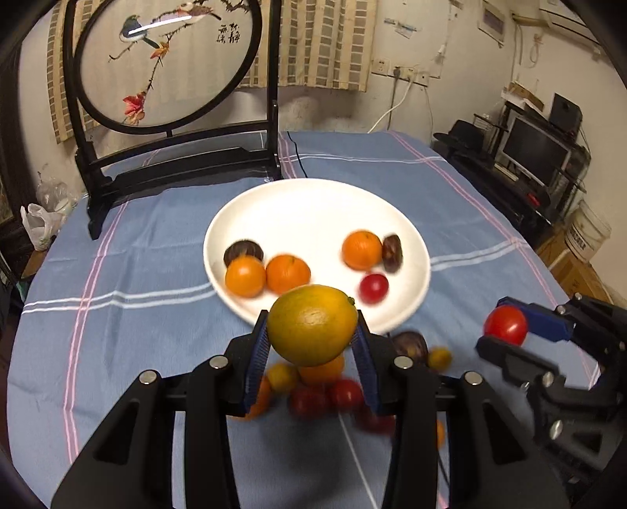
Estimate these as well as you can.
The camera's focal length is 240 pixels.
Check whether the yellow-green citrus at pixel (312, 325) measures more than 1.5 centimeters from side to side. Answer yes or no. Yes.
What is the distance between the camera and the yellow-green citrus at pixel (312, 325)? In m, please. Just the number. 0.093
